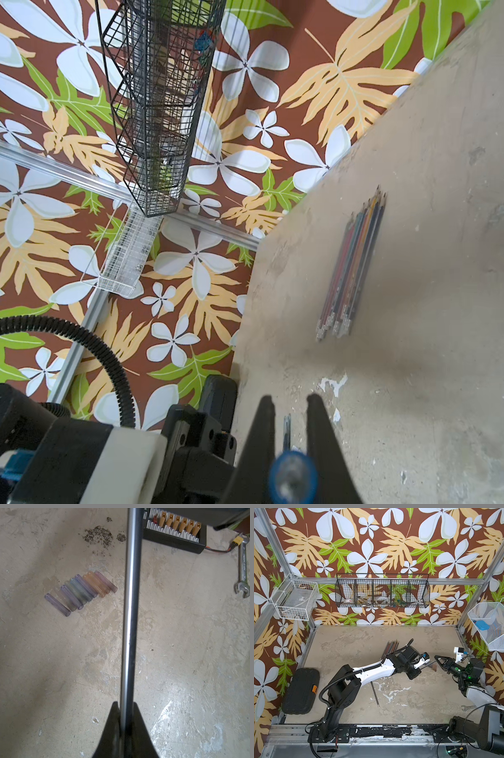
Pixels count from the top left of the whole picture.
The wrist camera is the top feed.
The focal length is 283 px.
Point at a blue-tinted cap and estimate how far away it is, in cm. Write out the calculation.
Position in the image: (292, 478)
Opposite edges: (268, 477), (317, 477)
Span in the image = 317 − 268 = 49 px
Real span ≈ 1.1 cm
Depth = focal length × real span / span in the image = 283 × 1.1 / 49 = 6.4 cm
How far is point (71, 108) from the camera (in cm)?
63.0
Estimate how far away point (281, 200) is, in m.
0.817
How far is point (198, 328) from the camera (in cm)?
90.4
